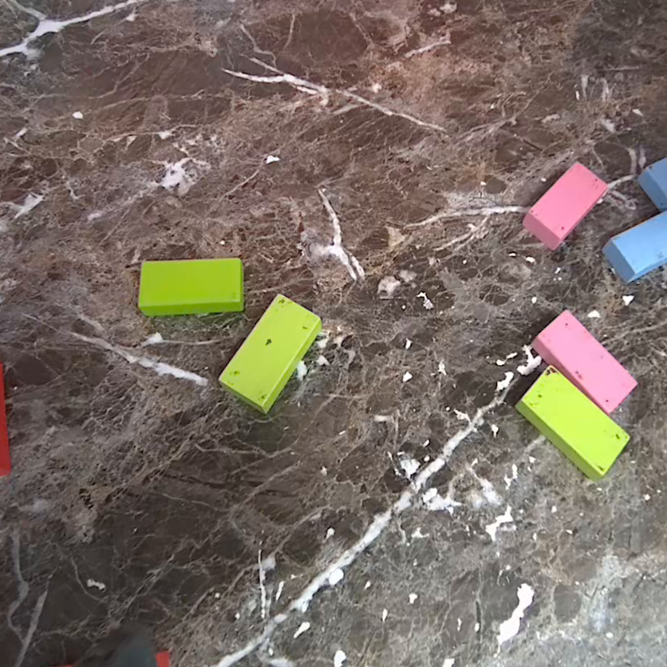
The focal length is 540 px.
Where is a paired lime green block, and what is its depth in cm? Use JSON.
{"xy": [193, 286], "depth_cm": 31.9}
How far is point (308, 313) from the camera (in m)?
0.32
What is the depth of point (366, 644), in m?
0.27
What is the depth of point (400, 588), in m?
0.28
